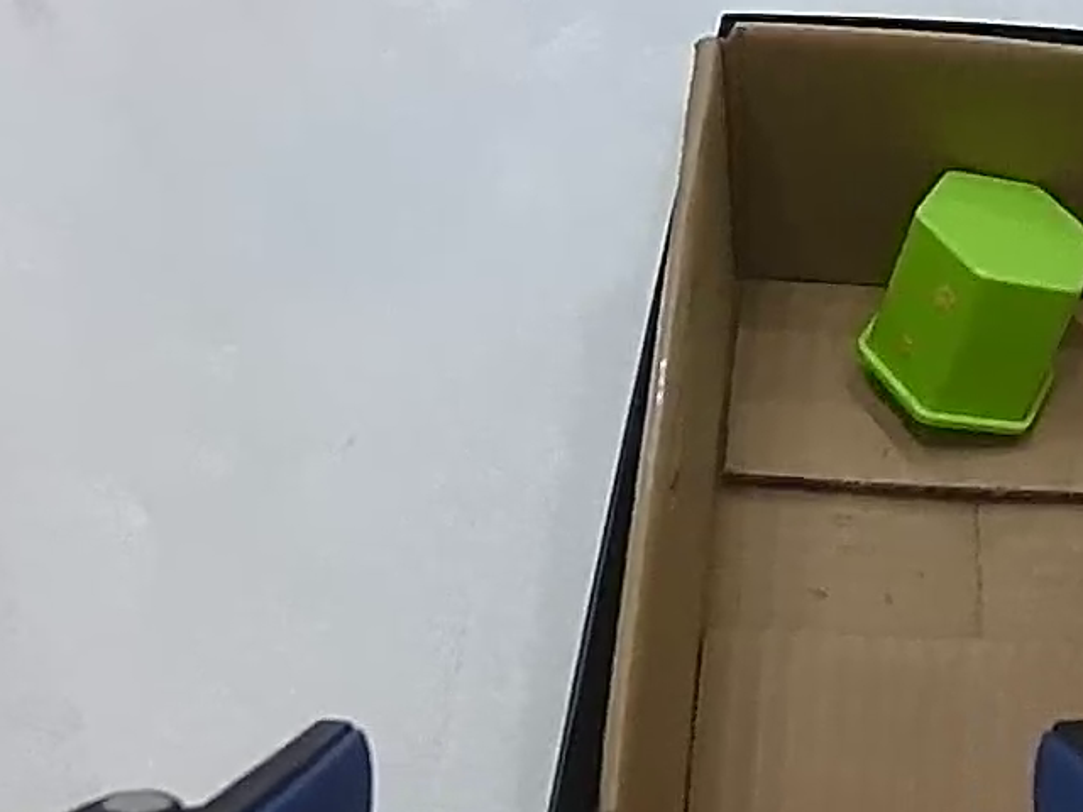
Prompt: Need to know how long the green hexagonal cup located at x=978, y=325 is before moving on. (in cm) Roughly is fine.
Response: 7 cm.

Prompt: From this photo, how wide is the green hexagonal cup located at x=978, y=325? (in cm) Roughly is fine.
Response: 5 cm.

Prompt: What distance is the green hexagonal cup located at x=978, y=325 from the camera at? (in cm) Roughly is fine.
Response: 30 cm.

